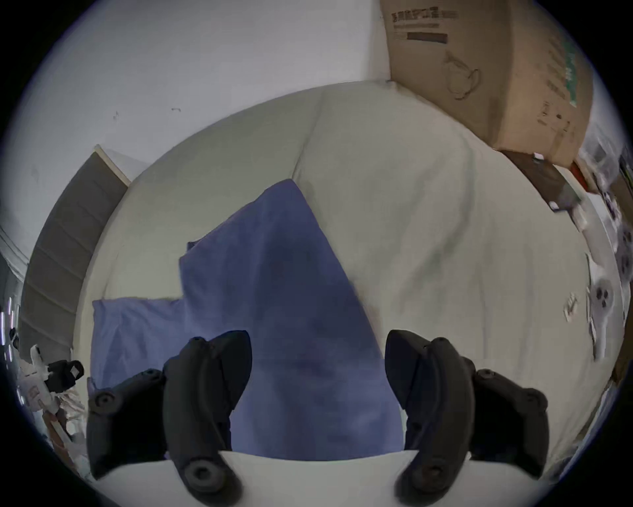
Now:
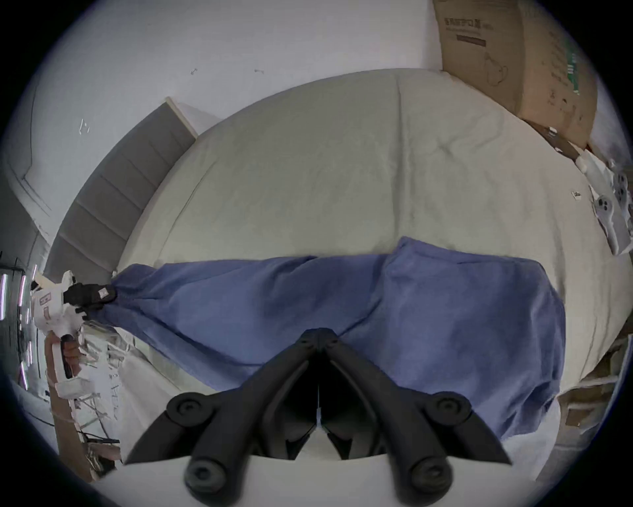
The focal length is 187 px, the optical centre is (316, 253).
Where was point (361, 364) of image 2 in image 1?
on the gripper
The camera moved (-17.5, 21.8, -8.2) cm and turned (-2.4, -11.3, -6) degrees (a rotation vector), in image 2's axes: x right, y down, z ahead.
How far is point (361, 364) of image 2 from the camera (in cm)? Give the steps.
In image 1: it moves with the camera, so can't triangulate
Estimated depth ≈ 7.0 cm
